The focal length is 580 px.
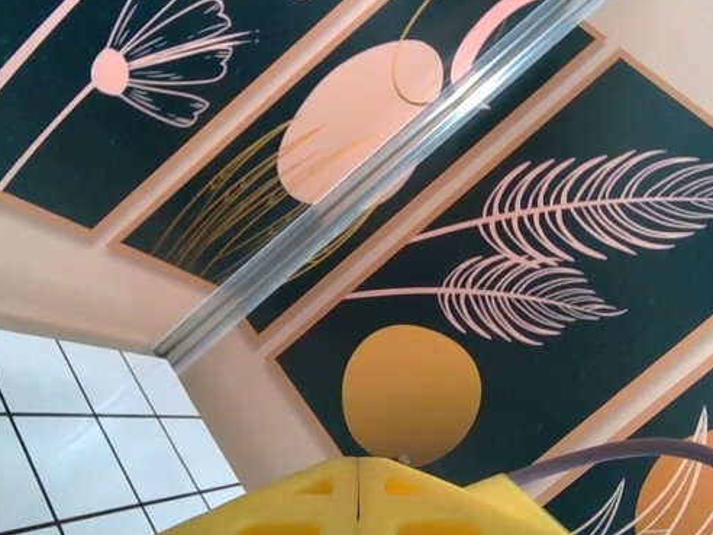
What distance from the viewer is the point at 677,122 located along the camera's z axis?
708mm

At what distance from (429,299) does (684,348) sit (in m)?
0.298

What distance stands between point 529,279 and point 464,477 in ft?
0.835

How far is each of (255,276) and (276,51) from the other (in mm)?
347

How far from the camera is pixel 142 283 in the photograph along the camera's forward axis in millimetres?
681

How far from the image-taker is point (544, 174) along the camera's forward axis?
2.434 feet

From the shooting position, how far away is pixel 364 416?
2.410 feet

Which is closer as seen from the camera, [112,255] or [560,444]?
[112,255]

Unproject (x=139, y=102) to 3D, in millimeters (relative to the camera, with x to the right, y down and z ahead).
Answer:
(-185, -141, 488)

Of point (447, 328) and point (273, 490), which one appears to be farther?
point (447, 328)

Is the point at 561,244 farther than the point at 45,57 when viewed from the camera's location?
Yes

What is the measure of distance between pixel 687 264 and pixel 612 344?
0.416 feet

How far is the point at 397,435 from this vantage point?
71.6 centimetres

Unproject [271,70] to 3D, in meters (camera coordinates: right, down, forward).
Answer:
(-0.082, -0.190, 0.555)

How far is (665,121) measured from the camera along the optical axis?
0.712 meters

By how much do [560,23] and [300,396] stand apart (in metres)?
0.608

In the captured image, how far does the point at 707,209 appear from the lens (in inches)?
26.50

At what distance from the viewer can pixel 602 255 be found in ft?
2.287

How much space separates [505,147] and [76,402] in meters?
0.593

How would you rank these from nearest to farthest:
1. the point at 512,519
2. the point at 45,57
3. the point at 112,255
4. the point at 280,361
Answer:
the point at 512,519
the point at 45,57
the point at 112,255
the point at 280,361

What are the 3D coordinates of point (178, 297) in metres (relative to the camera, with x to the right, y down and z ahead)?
(-0.235, 0.040, 0.756)

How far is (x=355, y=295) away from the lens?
77.9 centimetres

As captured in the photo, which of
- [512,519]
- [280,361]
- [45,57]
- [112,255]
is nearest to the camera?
[512,519]
